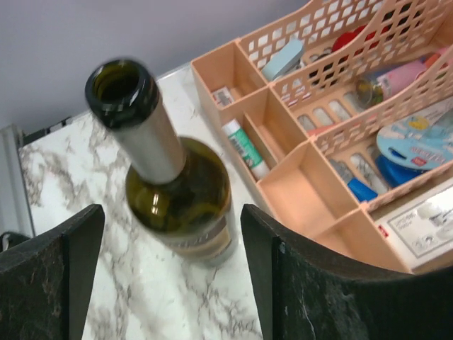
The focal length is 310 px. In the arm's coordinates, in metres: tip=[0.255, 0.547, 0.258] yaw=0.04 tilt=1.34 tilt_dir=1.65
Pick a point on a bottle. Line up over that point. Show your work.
Bottle: pixel (180, 192)
Going straight down, the gripper lands at: (194, 244)
Offset right in the picture ~ -0.002 m
Offset up in the picture ~ 0.021 m
Picture right, in the arm's axes = (cos(yaw), sin(yaw)) = (cos(0.04), sin(0.04)) = (0.999, 0.040)
Picture up, in the arm's axes = (-sin(yaw), cos(yaw)) = (-0.040, 0.999)
Move = offset right * picture right + offset up * picture up = -0.002 * (0.999, 0.040) + 0.021 * (-0.040, 0.999) = (-0.003, 0.021) m
Target = tip + move = (0.255, 0.547) + (-0.003, 0.021) = (0.252, 0.568) m
Length of the move = sqrt((-0.003)**2 + 0.021**2) = 0.021 m
Already lined up (within 0.02 m)? 0.021 >= 0.02, so no
